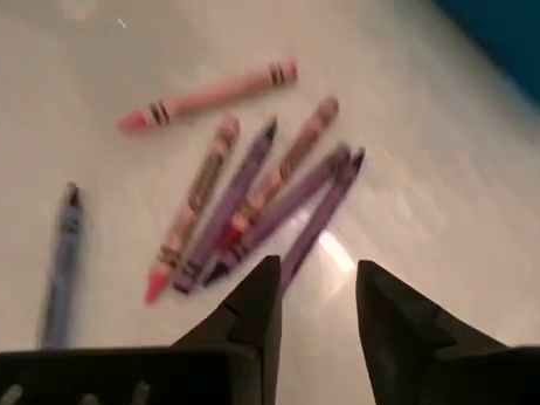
how far r the fingers from the grey-blue crayon seen at (61, 263) 13 cm
